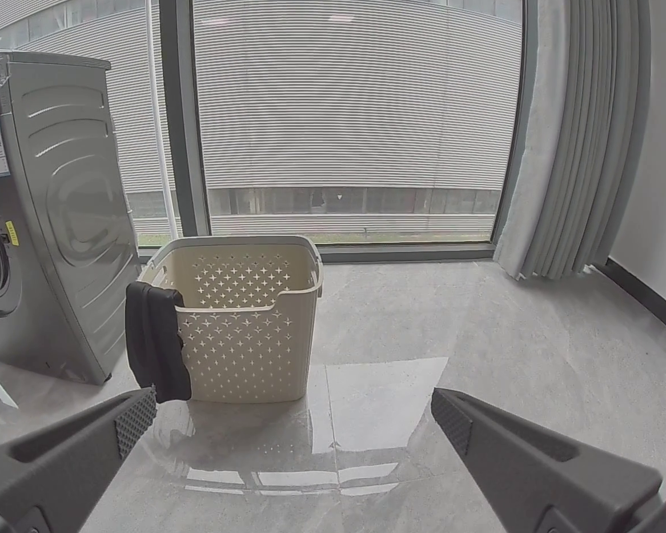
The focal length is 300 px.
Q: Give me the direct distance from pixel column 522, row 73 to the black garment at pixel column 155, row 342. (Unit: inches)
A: 67.2 inches
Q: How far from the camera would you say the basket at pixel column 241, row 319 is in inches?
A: 21.5 inches
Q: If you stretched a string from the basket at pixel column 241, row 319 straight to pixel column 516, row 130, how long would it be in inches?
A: 57.5 inches
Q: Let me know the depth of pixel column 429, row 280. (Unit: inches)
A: 50.0 inches
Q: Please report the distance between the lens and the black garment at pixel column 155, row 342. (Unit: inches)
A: 19.1 inches
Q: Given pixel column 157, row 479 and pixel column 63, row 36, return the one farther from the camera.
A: pixel column 63, row 36
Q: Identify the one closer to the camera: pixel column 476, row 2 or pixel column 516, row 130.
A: pixel column 476, row 2
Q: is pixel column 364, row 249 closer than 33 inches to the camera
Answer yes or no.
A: no
